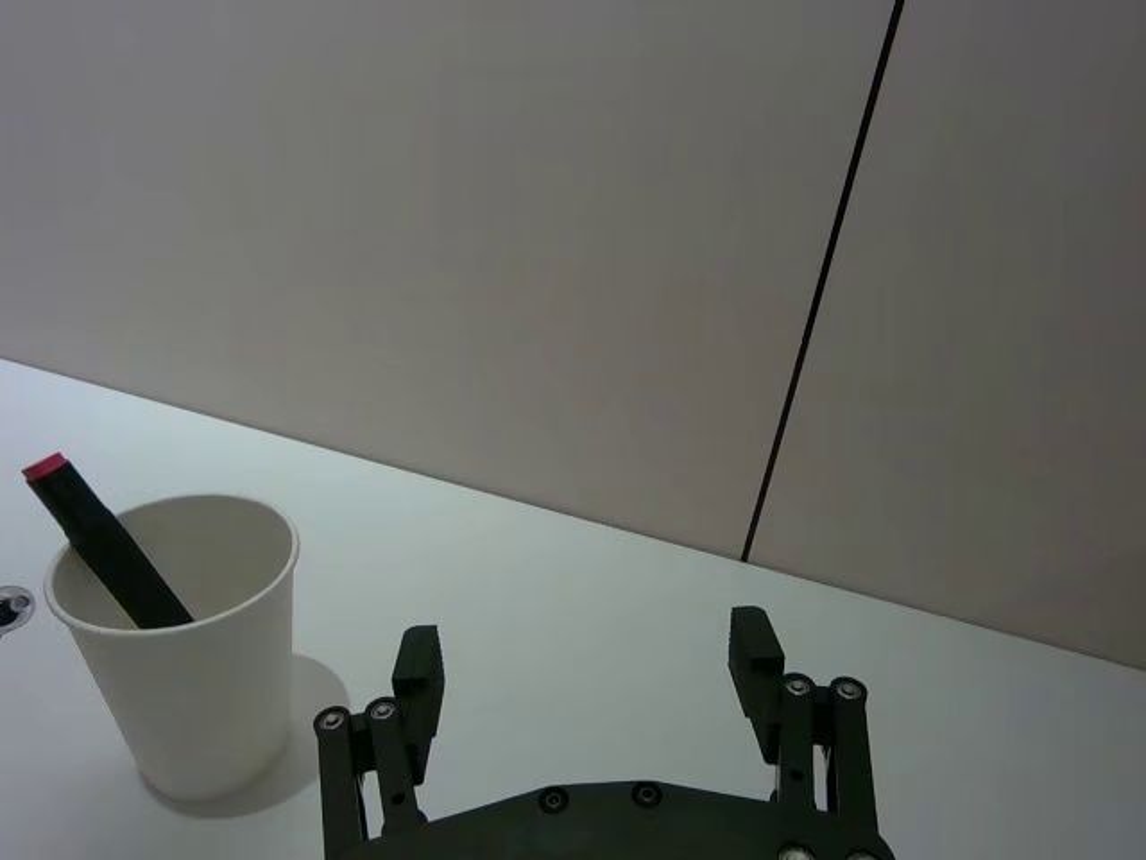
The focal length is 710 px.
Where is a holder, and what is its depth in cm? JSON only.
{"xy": [178, 667], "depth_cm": 25.4}
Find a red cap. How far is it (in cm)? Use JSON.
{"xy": [47, 466], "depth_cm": 26.6}
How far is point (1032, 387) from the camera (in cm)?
38.5
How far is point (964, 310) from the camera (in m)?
0.380
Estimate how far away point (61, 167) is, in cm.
52.3
